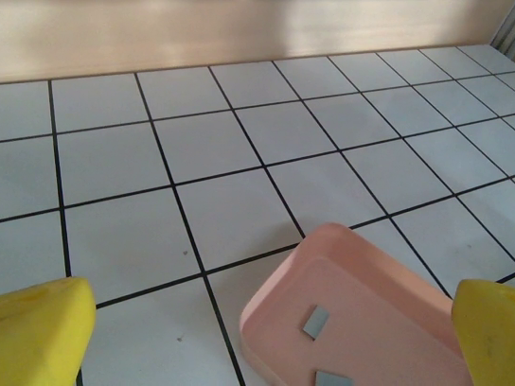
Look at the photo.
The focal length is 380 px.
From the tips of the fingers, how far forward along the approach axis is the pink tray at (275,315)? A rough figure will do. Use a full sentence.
The pink tray at (275,315) lies ahead of the gripper tips, along the gripper axis, by 6 inches.

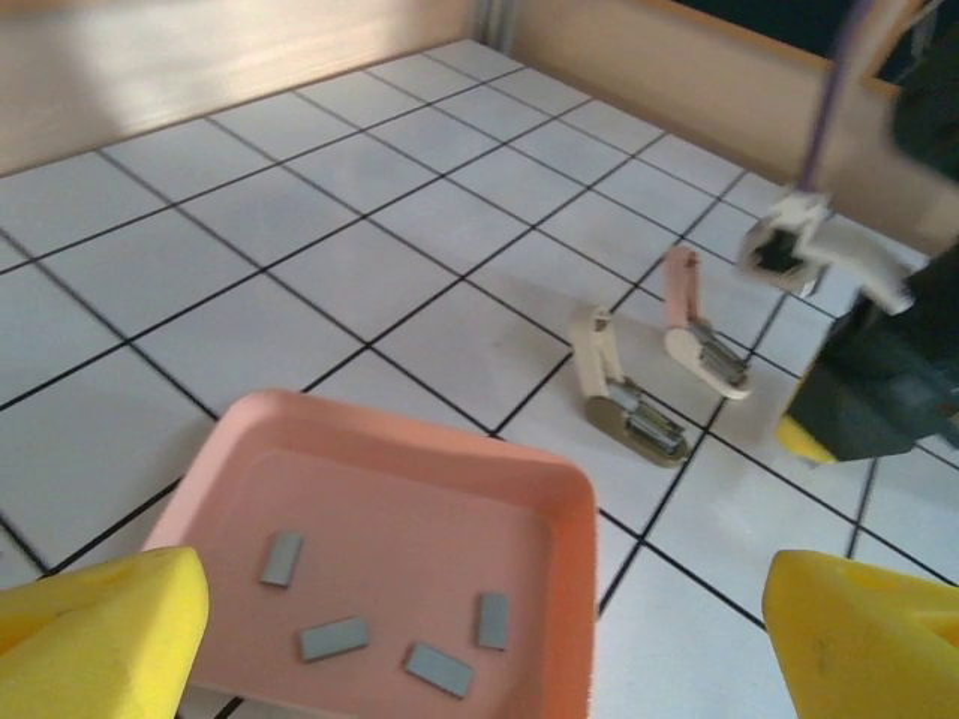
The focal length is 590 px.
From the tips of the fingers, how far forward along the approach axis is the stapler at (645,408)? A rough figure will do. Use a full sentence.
The stapler at (645,408) lies ahead of the gripper tips, along the gripper axis, by 9 inches.

